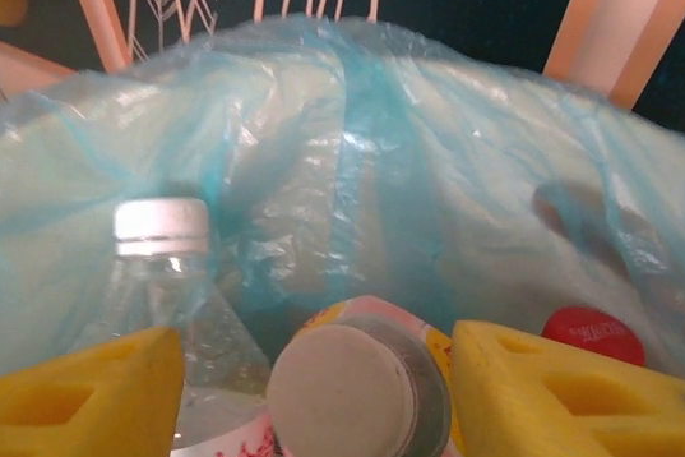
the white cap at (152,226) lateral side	Left.
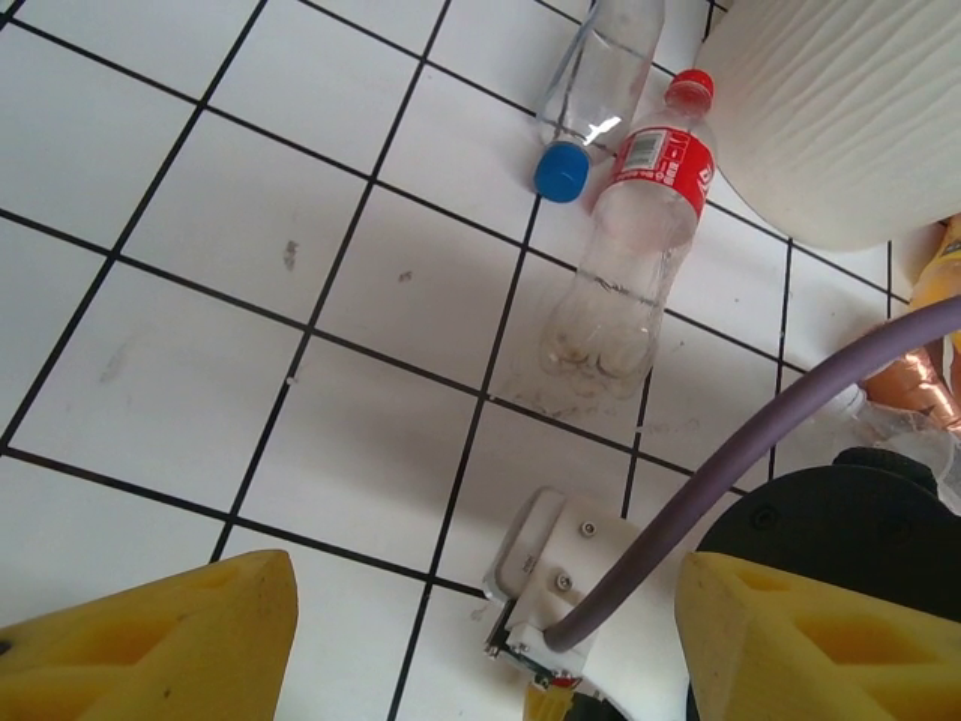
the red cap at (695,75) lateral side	Right.
